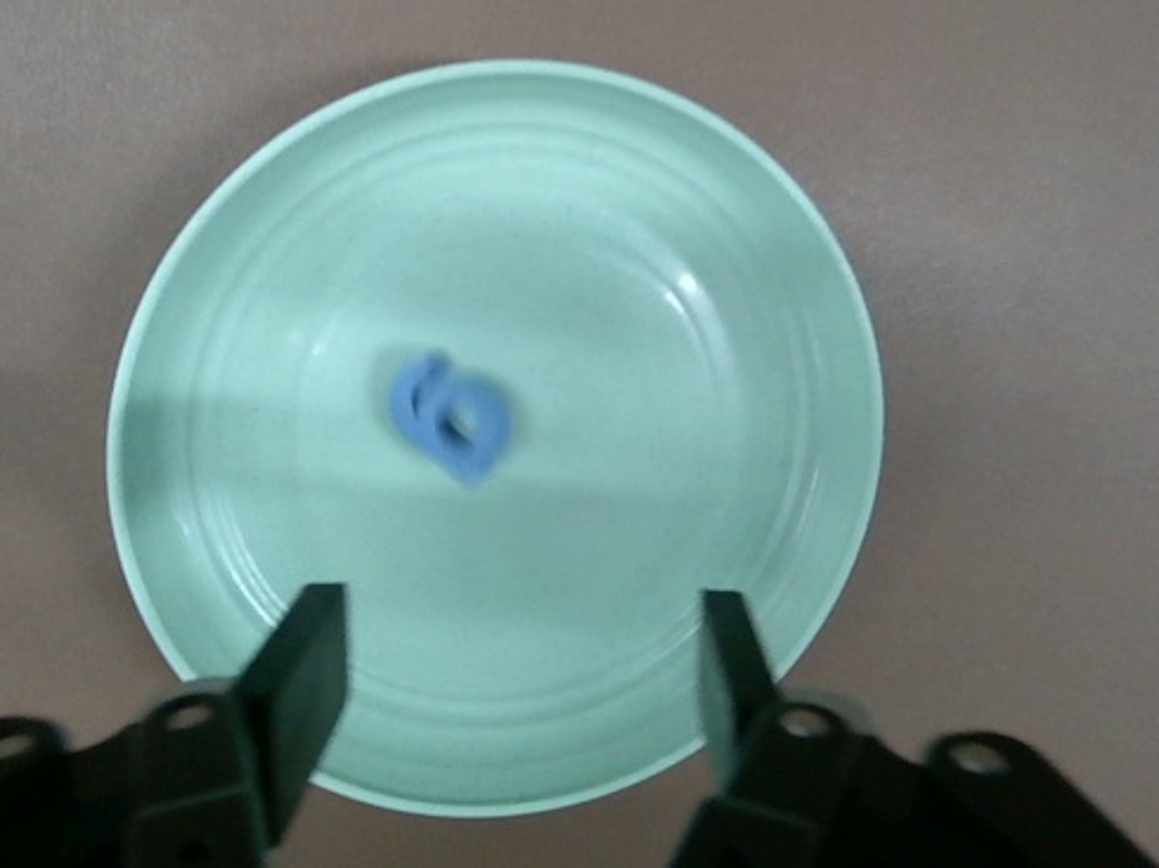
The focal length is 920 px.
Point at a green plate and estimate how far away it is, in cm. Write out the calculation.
Location: (559, 228)
Endpoints: (204, 203), (791, 662)
Size in the image = sqrt((791 - 204)^2 + (662 - 203)^2) = 745 px
True size ≈ 19.8 cm
Depth = focal length * true size / size in the image = 920 * 19.8 / 745 = 24.5 cm
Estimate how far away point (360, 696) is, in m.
0.250
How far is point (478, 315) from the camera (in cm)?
24.7
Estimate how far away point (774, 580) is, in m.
0.266
